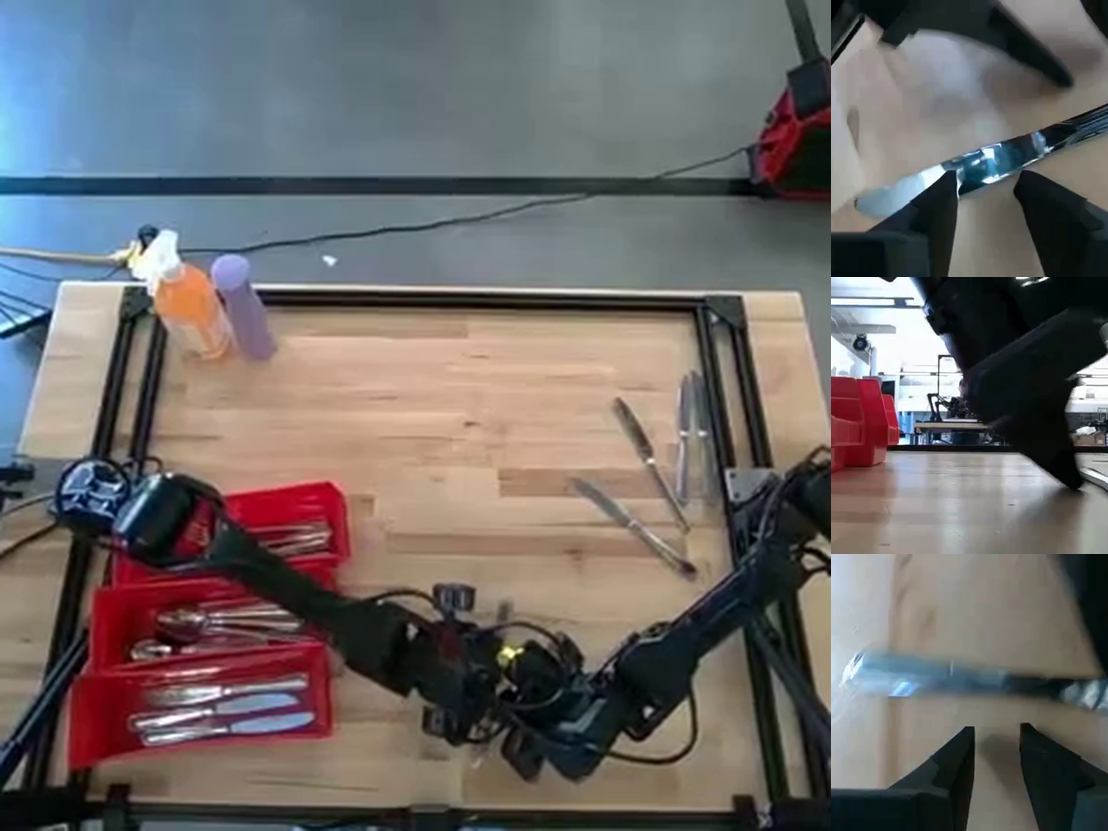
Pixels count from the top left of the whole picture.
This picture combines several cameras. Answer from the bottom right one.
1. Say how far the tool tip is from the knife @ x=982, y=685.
approx. 25 millimetres
